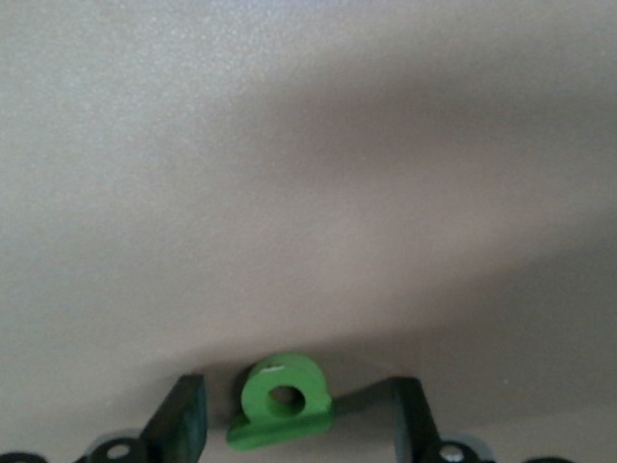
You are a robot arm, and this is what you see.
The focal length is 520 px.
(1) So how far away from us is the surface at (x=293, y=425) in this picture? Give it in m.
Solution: 0.148
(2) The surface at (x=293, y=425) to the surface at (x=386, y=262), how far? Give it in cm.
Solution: 5.3
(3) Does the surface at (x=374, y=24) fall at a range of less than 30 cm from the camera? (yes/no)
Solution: yes
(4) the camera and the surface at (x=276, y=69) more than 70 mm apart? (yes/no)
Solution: yes
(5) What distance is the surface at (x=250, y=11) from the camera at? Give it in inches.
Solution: 5.0
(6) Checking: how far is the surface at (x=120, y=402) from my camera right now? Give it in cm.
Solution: 16.2
